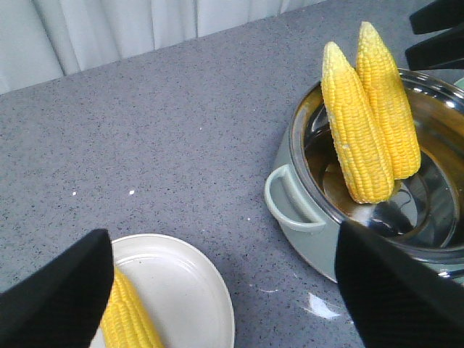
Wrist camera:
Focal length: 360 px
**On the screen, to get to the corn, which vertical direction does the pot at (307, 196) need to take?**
up

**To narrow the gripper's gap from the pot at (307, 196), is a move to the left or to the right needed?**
right

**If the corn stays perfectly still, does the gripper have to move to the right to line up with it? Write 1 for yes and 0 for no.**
1

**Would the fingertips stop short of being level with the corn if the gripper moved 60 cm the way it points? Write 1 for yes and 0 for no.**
0

